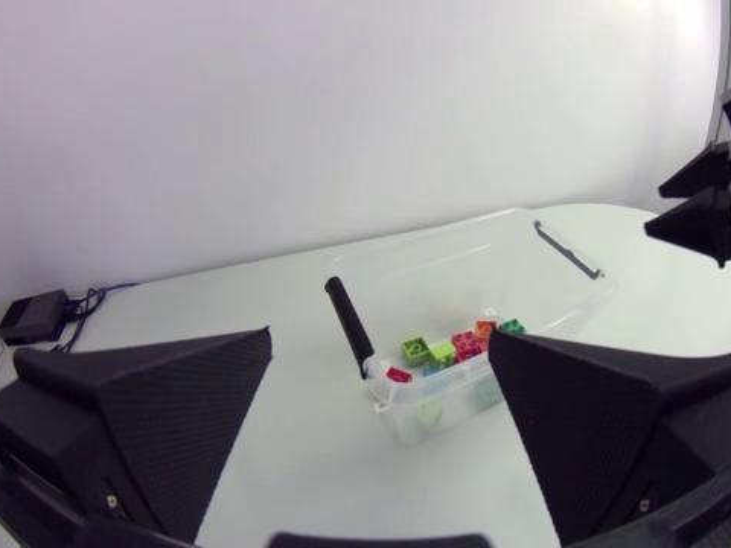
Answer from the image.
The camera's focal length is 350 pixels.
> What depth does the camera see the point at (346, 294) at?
about 32.4 cm
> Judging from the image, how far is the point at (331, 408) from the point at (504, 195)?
about 59.8 cm
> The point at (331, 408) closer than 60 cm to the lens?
yes
